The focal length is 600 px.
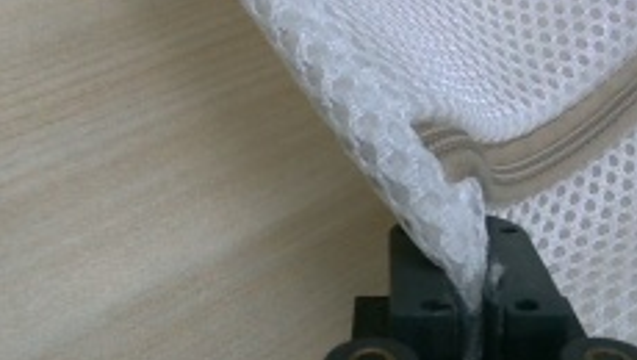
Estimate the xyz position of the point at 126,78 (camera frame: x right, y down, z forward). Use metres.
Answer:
(-0.038, -0.020, 0.129)

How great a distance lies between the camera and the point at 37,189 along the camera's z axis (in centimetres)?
11.7

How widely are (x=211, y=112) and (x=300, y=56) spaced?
4.5 centimetres

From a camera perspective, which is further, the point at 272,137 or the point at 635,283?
the point at 272,137

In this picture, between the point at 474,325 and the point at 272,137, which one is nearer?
the point at 474,325

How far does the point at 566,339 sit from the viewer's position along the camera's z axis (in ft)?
0.234

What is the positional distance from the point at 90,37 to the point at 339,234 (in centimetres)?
6.4

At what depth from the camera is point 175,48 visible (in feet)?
0.441

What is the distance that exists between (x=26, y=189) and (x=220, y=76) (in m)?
0.043

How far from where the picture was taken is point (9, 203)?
0.115 metres

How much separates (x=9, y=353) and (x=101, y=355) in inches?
0.54

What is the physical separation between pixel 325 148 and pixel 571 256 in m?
0.057

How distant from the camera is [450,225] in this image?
0.084 m

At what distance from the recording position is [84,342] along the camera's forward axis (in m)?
0.108

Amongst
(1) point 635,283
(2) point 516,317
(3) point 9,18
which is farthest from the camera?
(3) point 9,18

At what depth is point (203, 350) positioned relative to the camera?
0.364 feet

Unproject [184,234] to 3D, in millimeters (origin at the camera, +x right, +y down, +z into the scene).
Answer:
(-25, 10, 119)

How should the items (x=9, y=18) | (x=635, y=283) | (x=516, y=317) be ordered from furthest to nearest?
(x=9, y=18) → (x=635, y=283) → (x=516, y=317)

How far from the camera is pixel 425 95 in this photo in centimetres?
11.8

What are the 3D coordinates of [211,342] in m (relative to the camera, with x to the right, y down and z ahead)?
(-0.019, 0.030, 0.112)

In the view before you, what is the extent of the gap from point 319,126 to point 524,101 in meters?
0.049

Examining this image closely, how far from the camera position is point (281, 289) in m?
0.118

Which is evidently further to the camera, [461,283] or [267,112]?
[267,112]
